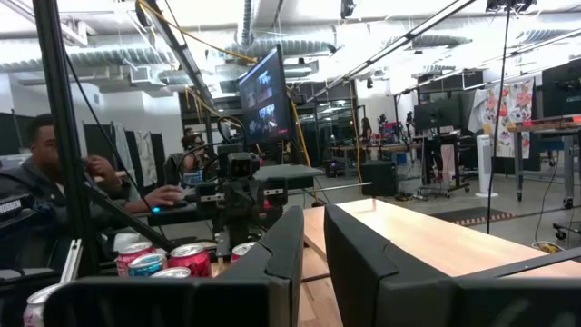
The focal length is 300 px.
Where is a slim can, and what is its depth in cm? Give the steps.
Location: (150, 263)
Endpoints: (129, 264), (166, 264)
Apparent size = 166 - 129 = 37 px
Real size ≈ 5.1 cm
Depth = focal length × real size / apparent size = 300 × 5.1 / 37 = 41.4 cm
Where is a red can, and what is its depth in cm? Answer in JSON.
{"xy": [191, 257], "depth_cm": 46.1}
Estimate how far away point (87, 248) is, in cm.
68.0
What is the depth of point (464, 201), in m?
3.954
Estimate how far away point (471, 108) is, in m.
5.207
